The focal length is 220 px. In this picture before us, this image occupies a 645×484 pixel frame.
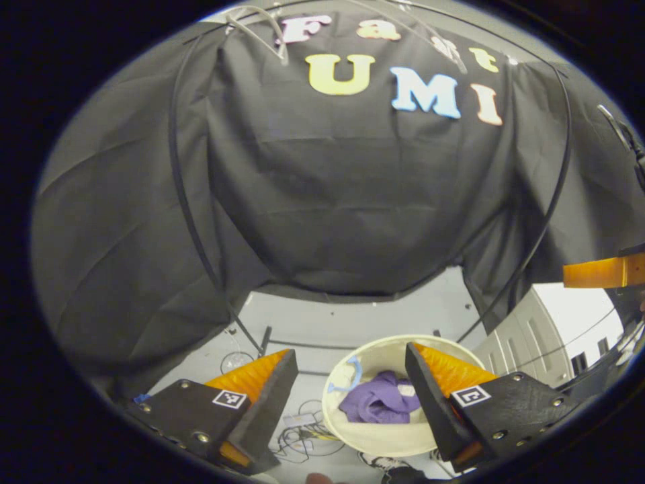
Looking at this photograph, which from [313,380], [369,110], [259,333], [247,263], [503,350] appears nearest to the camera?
[503,350]

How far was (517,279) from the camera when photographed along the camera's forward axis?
30.18 inches

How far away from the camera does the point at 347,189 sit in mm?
913

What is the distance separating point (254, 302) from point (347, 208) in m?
0.723

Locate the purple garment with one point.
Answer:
(377, 405)

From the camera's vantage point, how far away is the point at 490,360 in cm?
43.4

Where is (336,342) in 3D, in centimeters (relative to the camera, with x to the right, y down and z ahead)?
(5.2, 49.3, 83.2)

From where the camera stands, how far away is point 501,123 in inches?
26.42

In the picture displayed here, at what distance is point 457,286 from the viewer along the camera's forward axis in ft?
3.554

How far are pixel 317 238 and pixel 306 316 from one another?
1.401ft

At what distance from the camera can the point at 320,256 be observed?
3.448 ft

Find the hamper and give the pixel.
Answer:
[384,441]

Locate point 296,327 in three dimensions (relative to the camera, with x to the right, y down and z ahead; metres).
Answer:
(-0.128, 0.447, 0.913)

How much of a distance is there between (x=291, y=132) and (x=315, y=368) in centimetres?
112.3

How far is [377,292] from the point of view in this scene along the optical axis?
106.1 centimetres

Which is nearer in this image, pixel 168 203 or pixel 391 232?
pixel 168 203

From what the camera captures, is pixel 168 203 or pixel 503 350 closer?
pixel 503 350

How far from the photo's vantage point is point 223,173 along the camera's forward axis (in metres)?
0.860

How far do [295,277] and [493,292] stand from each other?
3.761 feet
